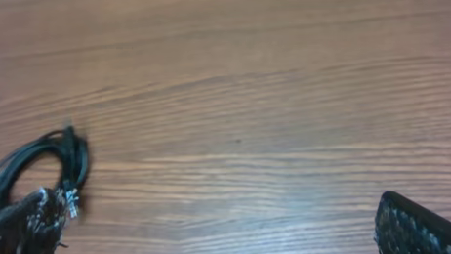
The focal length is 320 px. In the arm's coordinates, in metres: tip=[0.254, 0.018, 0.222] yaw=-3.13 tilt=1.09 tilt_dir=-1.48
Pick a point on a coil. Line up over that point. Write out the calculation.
Coil: pixel (70, 160)
Going straight down, the gripper lands: below the picture
Offset right in the picture ~ -0.215 m
Offset up in the picture ~ 0.128 m
Picture right, in the arm's axes = (cos(yaw), sin(yaw)) = (cos(-3.13), sin(-3.13)) = (-1.000, -0.012)
Picture up, in the arm's axes = (-sin(yaw), cos(yaw)) = (0.012, -1.000)
Move = offset right * picture right + offset up * picture up = -0.215 * (-1.000, -0.012) + 0.128 * (0.012, -1.000) = (0.217, -0.125) m
Target = tip + move = (0.254, 0.018) + (0.217, -0.125) = (0.471, -0.107) m
Length of the move = sqrt(0.217**2 + (-0.125)**2) = 0.250 m
Already lined up (within 0.02 m)? 0.250 >= 0.02, so no
